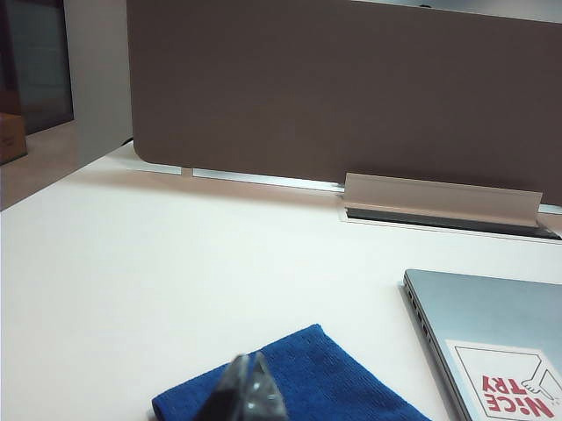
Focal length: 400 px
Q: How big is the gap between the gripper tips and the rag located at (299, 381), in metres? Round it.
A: 0.24 metres
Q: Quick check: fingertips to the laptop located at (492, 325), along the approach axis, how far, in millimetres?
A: 234 millimetres
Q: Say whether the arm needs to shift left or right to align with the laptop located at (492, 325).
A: right
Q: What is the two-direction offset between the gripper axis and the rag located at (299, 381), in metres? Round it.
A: 0.02 metres right, 0.19 metres down
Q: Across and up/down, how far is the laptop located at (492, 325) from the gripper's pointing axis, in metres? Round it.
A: 0.21 metres right, 0.22 metres down
